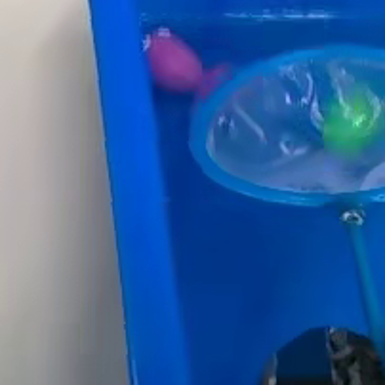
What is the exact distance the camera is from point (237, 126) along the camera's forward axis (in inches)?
7.64

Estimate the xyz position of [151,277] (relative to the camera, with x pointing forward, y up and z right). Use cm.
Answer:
(15.0, -1.7, -0.8)

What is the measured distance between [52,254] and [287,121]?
3.45 inches

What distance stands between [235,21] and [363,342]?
7.70 inches

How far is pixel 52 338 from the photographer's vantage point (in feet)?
0.734

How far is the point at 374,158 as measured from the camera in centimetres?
18.7

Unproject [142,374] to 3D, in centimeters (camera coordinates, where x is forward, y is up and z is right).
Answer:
(13.4, -3.2, -0.9)

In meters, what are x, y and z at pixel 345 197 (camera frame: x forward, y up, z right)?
(0.180, -0.001, 0.037)

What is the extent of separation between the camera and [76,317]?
0.747 feet

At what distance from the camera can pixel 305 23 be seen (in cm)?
26.4

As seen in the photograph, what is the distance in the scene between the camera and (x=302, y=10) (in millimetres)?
262

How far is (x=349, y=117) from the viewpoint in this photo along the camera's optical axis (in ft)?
0.645

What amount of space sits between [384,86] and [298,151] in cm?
3.2

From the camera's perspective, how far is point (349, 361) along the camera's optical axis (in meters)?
0.077

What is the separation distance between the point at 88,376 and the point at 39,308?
0.088 feet

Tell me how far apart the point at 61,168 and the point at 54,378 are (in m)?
0.073

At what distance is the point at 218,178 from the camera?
0.595ft
